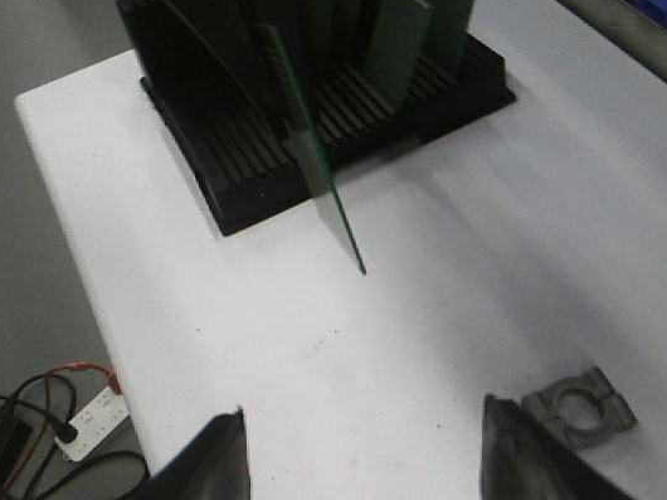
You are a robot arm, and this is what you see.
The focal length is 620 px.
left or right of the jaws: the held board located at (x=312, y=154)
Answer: From what I can see, left.
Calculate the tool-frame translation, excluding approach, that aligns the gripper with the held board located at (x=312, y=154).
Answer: Move 1.6 cm to the left and 4.0 cm up.
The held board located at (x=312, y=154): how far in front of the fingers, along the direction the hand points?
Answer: Roughly 10.1 cm ahead of the tips.
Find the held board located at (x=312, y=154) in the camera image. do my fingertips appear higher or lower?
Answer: The fingertips are lower in the camera image.
